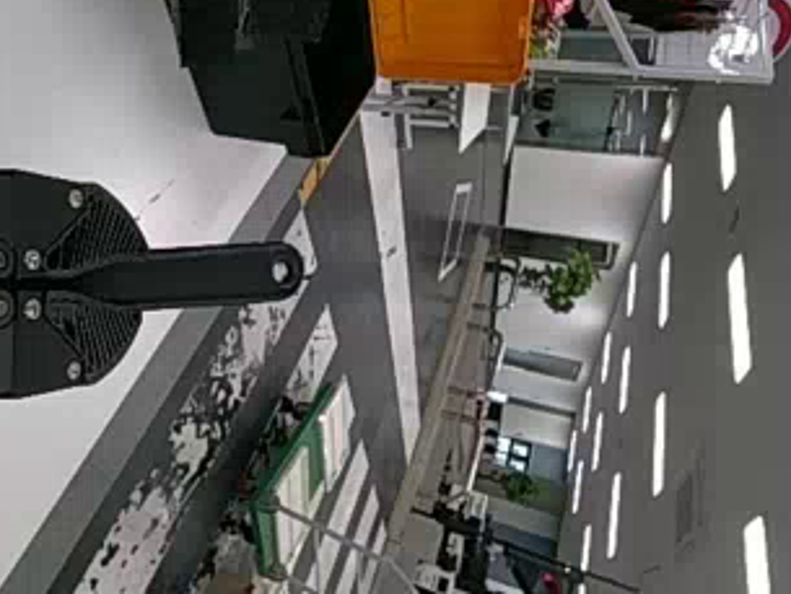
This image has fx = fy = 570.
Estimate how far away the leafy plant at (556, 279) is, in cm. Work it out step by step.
True span ≈ 84.4 cm
Endpoints: (543, 295), (580, 252)
Span in pixels = sqrt((580 - 543)^2 + (295 - 252)^2) = 57 px
Distance from the camera = focal length * true span / span in pixels = 570 * 84.4 / 57 = 844.0 cm
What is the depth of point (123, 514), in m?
1.841
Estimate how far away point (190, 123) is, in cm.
61.4
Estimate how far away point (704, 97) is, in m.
7.924
